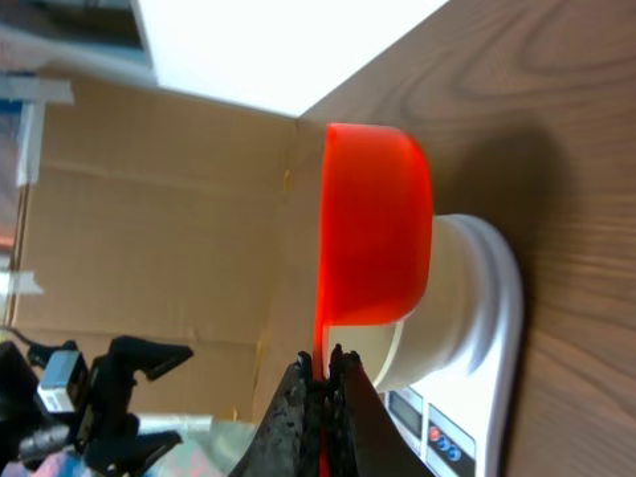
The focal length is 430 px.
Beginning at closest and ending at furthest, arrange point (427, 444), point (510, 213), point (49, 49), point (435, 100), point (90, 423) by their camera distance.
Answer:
point (510, 213)
point (427, 444)
point (90, 423)
point (435, 100)
point (49, 49)

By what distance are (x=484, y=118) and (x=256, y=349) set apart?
0.92 meters

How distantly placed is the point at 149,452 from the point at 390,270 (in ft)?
1.27

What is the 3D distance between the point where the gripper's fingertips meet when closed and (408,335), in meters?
0.19

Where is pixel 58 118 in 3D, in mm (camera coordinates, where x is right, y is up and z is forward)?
(-591, 274, 964)

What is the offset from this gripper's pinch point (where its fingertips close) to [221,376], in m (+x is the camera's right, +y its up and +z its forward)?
(-0.254, -0.333, 1.044)

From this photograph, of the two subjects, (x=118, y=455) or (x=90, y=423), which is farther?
(x=90, y=423)

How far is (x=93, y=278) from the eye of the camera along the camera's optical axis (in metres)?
1.03

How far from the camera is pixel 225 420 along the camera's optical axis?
1.16m

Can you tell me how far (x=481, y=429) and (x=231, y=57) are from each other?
0.71m

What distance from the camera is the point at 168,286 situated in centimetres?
107.6

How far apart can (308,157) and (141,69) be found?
1.485ft

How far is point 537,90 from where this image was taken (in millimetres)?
327

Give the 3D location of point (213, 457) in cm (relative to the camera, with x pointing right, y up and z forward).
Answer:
(-28.2, -59.4, 115.7)

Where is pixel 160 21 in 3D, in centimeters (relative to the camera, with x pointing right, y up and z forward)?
(-24.8, 34.2, 66.8)

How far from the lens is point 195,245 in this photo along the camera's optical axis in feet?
3.54

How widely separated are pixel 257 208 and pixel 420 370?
0.85 m

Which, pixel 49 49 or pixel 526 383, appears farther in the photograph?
pixel 49 49

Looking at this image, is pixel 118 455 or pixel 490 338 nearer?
pixel 490 338

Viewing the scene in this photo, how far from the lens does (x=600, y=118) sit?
0.895ft

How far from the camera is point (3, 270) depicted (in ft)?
3.19

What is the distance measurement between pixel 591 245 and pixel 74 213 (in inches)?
40.93

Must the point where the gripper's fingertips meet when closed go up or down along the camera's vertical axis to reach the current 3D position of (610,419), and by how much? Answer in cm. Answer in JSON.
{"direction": "down", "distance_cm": 6.8}

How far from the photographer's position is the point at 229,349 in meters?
1.14

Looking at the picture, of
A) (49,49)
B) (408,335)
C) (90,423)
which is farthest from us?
(49,49)

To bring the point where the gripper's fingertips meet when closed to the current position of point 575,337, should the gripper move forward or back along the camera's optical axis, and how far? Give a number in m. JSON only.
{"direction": "forward", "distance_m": 0.175}

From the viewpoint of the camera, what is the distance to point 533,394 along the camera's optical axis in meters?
0.29
